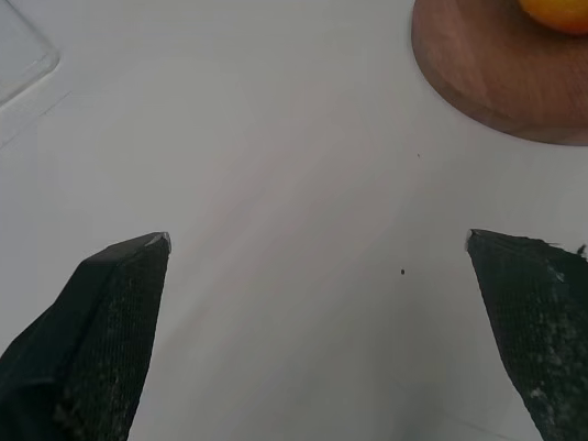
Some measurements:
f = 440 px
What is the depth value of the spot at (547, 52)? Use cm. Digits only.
20.3

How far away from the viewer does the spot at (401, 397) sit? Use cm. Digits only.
15.7

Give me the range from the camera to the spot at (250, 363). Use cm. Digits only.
17.4

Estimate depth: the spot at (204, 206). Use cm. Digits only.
21.5

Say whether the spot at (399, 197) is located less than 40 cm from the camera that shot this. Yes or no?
yes

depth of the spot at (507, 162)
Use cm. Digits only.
19.5

